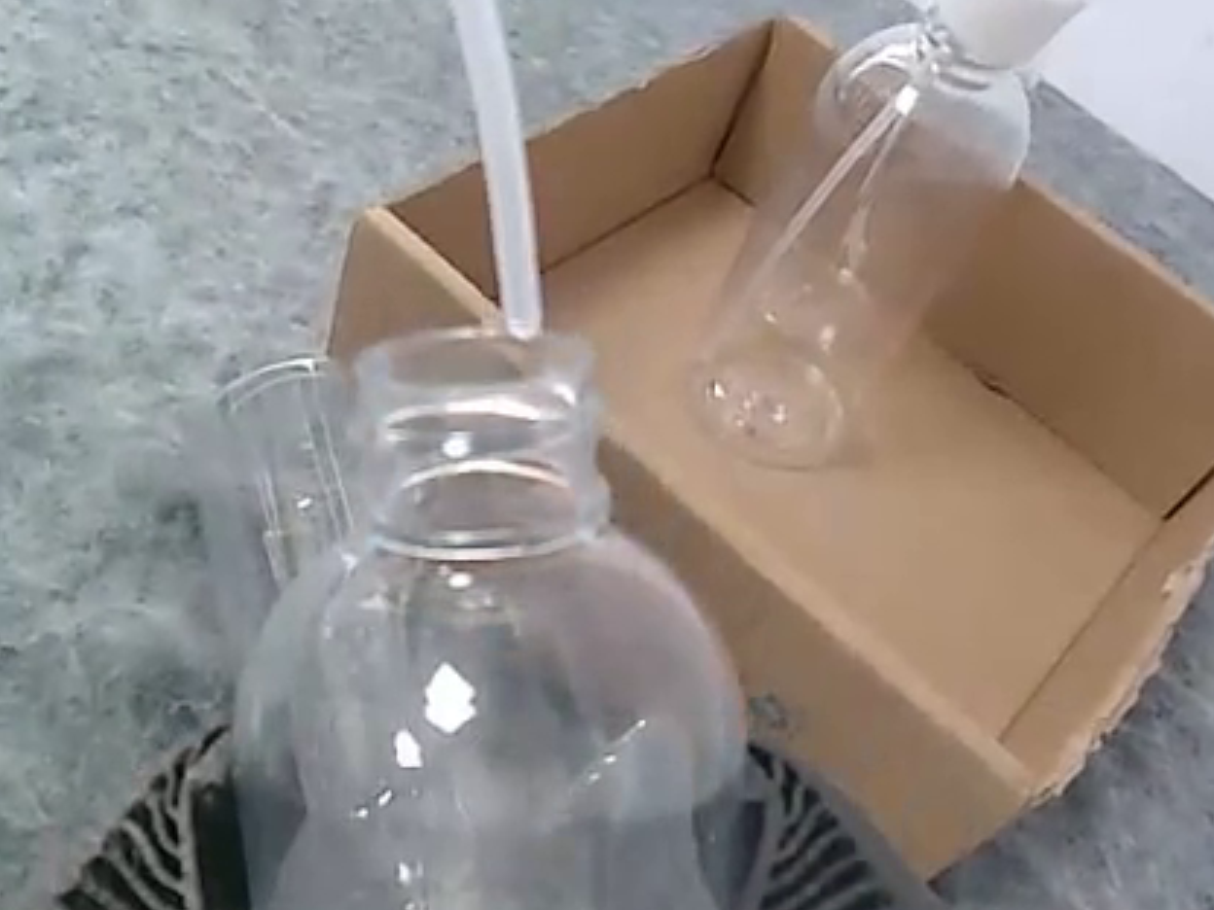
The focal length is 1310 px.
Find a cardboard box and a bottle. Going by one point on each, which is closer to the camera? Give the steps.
Cardboard box: pixel (946, 611), depth ~ 29.4 cm
Bottle: pixel (491, 704), depth ~ 11.3 cm
Compare the depths: 11.3 < 29.4
Closer: bottle
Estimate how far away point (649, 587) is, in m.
0.122
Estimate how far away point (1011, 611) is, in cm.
30.0
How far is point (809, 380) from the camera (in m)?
0.318
